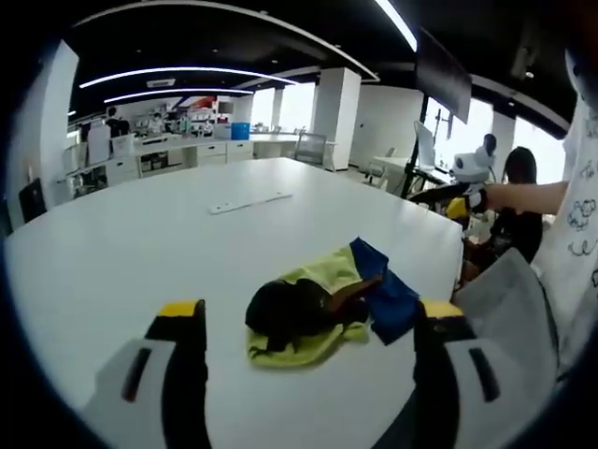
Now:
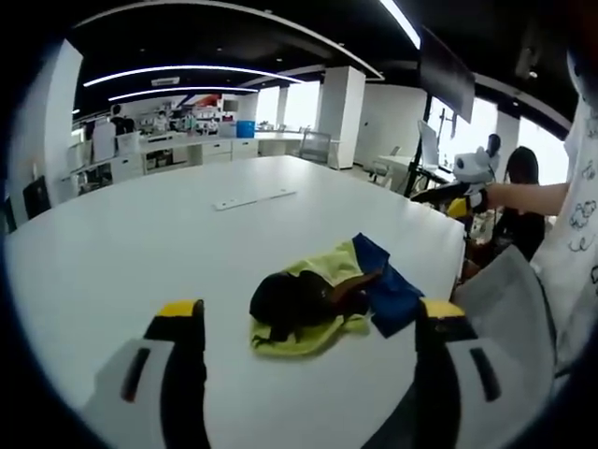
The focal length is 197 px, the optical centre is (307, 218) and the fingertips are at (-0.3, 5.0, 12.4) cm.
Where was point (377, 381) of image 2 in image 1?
[377, 389]
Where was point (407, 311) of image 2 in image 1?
[407, 316]
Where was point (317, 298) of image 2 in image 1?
[315, 308]
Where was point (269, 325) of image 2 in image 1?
[266, 335]
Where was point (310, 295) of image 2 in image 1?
[308, 304]
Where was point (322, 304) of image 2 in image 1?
[321, 313]
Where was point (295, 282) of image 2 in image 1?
[292, 290]
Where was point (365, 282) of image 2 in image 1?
[364, 288]
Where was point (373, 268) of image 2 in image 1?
[372, 274]
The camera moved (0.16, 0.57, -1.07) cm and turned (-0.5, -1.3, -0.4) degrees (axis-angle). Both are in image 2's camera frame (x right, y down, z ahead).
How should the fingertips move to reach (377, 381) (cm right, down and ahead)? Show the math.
Same point in image 1: (377, 389)
Lens distortion: too large to triangulate
Depth by eye: about 16.9 cm
Right of the camera: about 8.6 cm
Down from the camera: about 20.0 cm
Offset = (right, down, depth) - fingertips = (8.6, 20.0, 16.9) - (-0.3, 5.0, 12.4) = (8.9, 15.0, 4.5) cm
Would the fingertips close on that exact spot? no
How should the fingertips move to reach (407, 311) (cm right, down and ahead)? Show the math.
Same point in image 1: (407, 316)
Lens distortion: too large to triangulate
Depth by eye: about 25.7 cm
Right of the camera: about 15.8 cm
Down from the camera: about 14.6 cm
Offset = (right, down, depth) - fingertips = (15.8, 14.6, 25.7) - (-0.3, 5.0, 12.4) = (16.1, 9.6, 13.3) cm
Would the fingertips close on that exact spot? no
